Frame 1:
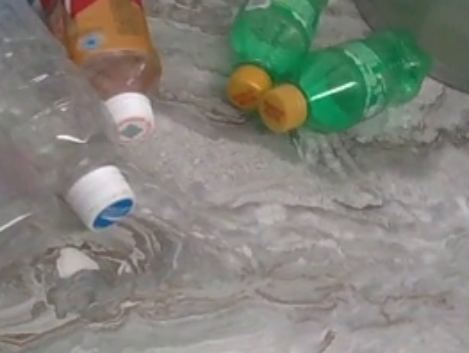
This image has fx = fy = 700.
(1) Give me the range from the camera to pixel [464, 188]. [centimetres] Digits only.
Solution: 54.4
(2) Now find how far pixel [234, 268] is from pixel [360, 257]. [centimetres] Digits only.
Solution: 9.3
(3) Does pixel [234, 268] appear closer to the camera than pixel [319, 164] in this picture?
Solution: Yes
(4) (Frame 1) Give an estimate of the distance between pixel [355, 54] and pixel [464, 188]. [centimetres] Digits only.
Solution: 14.5
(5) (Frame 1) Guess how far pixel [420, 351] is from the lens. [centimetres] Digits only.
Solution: 42.4
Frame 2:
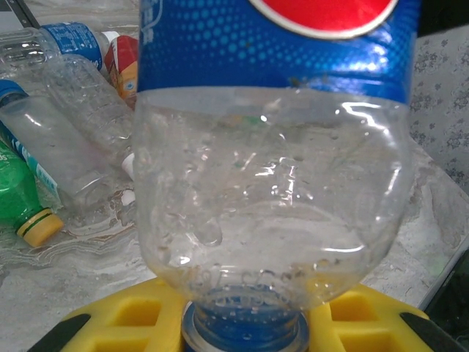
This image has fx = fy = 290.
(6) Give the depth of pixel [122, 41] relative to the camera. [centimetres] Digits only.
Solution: 35.6
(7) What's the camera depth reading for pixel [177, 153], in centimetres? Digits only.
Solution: 8.3
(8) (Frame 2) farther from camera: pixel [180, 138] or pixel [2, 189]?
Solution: pixel [2, 189]
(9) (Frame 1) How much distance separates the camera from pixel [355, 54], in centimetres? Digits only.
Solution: 49.3
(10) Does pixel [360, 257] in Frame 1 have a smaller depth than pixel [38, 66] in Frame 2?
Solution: No
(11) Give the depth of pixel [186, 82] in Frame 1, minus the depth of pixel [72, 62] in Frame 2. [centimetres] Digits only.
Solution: 19.2
